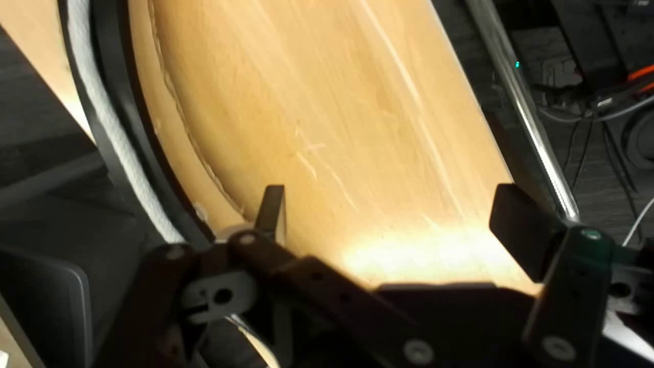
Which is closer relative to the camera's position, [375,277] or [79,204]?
[375,277]

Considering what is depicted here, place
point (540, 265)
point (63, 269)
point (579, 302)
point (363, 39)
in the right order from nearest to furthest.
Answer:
point (579, 302)
point (540, 265)
point (363, 39)
point (63, 269)

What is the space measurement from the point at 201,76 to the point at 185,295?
425mm

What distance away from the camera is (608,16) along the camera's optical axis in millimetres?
590

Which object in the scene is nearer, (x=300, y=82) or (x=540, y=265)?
(x=540, y=265)

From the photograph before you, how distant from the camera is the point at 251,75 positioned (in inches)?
18.42

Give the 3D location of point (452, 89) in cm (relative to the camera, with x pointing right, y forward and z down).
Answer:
(15.0, 45.1, -11.5)

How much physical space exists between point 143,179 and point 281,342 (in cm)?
36.6

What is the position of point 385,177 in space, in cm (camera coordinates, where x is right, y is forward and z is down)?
(7.4, 48.6, -1.0)

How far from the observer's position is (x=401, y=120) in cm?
46.7

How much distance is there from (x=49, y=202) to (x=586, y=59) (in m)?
1.623

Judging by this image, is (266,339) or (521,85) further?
(521,85)

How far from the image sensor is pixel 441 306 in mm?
88

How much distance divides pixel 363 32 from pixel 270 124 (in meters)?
0.160

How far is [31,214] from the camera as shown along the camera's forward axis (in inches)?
50.10

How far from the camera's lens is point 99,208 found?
144.6 cm

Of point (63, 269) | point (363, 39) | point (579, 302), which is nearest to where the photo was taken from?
point (579, 302)

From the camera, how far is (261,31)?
1.496 ft

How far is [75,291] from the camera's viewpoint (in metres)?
1.157

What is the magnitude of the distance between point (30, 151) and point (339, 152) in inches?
61.12

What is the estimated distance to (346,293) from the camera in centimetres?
8.3

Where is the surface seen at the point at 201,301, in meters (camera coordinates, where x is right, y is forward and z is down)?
(-0.038, 0.111, 0.034)

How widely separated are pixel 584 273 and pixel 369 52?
0.405m
